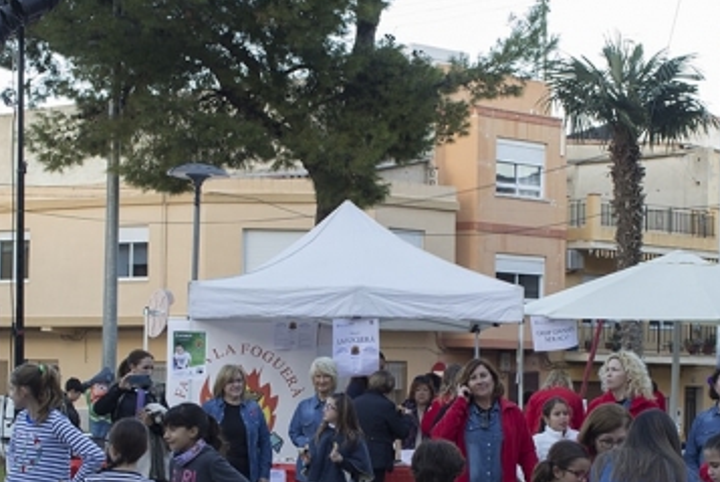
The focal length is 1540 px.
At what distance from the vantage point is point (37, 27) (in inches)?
965

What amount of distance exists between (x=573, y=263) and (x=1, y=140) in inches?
729

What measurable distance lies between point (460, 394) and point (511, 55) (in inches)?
675

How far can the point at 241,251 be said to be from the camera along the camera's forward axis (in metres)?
41.2

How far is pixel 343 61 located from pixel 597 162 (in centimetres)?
2516

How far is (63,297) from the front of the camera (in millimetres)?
44139

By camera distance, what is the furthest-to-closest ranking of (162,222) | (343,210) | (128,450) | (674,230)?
1. (674,230)
2. (162,222)
3. (343,210)
4. (128,450)

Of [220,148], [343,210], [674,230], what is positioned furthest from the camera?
[674,230]

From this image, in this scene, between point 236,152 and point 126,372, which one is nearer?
point 126,372

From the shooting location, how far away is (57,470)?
349 inches

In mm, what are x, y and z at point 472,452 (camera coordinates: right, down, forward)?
(752, 1408, 10165)

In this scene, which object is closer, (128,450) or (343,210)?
(128,450)

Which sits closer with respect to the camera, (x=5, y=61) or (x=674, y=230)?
(x=5, y=61)

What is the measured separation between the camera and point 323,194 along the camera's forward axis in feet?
84.4

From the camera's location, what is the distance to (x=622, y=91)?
106 feet

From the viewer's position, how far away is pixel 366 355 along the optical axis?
48.6ft

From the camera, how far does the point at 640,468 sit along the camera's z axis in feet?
20.4

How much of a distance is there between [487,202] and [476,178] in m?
0.76

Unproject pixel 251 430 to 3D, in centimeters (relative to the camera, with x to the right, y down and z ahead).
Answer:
(-94, 164, 1328)

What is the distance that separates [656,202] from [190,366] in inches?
1703

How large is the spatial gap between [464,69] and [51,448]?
18.8m

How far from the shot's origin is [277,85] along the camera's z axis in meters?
25.2

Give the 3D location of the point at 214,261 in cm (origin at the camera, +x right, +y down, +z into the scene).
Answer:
(-385, 54, 4094)
